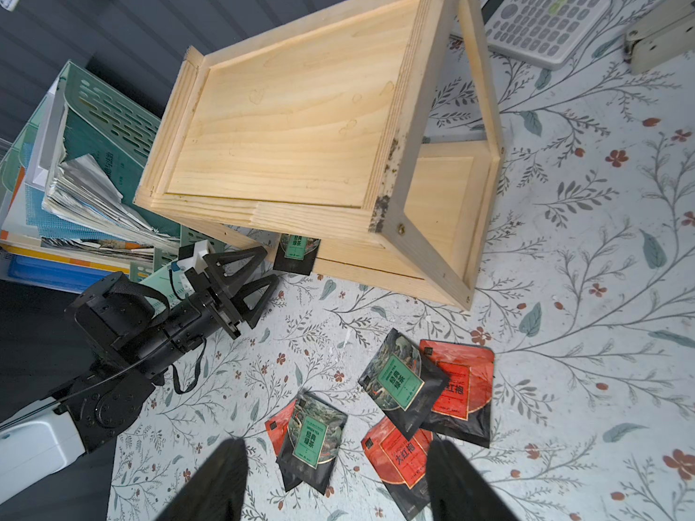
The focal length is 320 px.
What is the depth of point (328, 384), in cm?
42.3
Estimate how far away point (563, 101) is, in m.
0.351
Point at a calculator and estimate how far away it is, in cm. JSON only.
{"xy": [536, 31], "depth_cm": 37.3}
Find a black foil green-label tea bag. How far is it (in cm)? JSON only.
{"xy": [404, 382], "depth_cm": 36.2}
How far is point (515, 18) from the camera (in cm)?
39.2
